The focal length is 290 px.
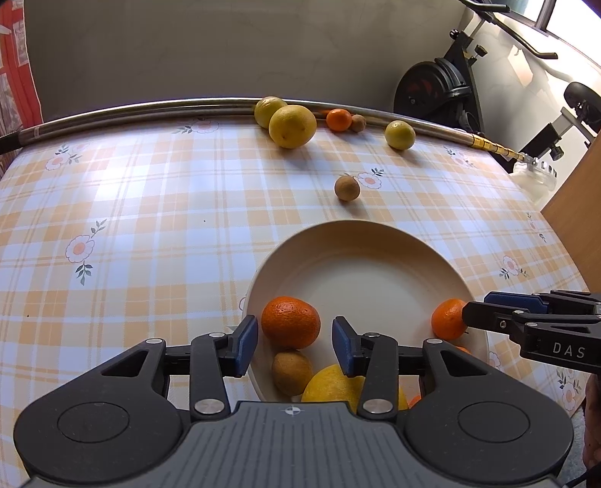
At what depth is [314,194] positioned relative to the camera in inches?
11.82

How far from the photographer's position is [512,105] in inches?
36.51

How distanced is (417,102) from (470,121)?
48.5cm

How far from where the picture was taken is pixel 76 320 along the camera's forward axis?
164 millimetres

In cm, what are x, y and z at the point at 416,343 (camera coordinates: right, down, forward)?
(9.5, 7.9, 20.8)

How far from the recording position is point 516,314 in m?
0.14

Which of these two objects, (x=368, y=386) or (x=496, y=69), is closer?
(x=368, y=386)

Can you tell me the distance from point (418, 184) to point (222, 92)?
4.030ft

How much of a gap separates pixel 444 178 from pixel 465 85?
0.89 meters

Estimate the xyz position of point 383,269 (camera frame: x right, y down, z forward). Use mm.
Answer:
(74, 22, 248)

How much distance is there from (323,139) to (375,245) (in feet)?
0.65

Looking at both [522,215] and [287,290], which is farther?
[522,215]

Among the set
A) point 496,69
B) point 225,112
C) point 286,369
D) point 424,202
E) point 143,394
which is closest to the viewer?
point 143,394

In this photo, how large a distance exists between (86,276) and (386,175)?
1.157 ft

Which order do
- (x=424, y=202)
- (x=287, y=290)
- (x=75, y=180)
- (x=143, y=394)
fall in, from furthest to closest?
(x=424, y=202) > (x=75, y=180) > (x=287, y=290) > (x=143, y=394)

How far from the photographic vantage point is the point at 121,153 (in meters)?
0.29

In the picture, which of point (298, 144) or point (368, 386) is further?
point (298, 144)

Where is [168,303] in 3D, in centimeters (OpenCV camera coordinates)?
(-9.8, 4.4, 19.4)

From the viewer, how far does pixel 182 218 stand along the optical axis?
24.6 cm

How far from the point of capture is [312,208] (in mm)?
286

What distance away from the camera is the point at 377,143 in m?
0.41

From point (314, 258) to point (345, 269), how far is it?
2.9cm

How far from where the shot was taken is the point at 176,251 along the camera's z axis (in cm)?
22.4
